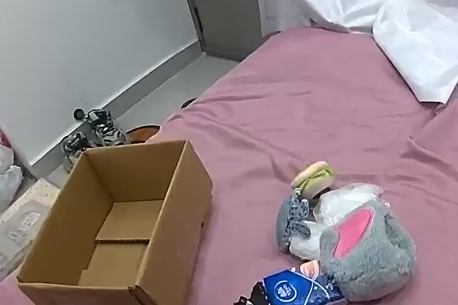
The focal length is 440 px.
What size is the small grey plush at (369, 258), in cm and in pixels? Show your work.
Real span: about 7.7 cm
Edges: (343, 220), (392, 291)
Span in pixels = sqrt((392 - 343)^2 + (291 - 220)^2) = 86 px
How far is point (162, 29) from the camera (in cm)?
165.3
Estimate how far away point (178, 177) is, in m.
0.446
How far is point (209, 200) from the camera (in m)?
0.514
